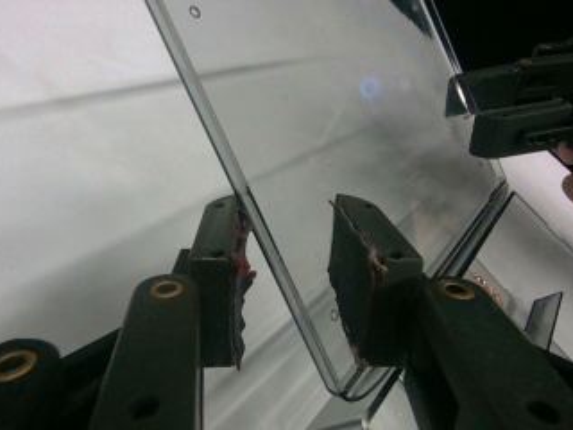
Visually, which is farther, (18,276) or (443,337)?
(18,276)

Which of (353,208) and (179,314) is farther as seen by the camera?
(353,208)

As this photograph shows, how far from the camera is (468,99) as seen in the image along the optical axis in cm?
23.5

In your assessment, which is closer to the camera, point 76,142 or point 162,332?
point 162,332

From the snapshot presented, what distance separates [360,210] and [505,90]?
0.185 m

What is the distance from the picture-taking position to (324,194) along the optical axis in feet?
0.709

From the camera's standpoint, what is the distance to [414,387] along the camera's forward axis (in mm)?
76

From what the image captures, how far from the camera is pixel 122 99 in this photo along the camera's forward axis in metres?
0.179

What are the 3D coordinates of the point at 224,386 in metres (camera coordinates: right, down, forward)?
(-0.021, 0.058, 0.131)

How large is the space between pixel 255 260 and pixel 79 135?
91 mm

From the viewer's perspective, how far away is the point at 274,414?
135 mm

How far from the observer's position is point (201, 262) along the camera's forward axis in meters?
0.074

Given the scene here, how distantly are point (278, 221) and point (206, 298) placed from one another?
11.3cm

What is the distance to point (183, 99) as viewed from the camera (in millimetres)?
201

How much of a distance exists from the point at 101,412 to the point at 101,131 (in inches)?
5.70

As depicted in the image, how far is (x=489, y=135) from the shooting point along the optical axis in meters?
0.198

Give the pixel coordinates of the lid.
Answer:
[339,115]

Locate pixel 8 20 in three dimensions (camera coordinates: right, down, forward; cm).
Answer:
(-13.1, -9.1, 17.0)
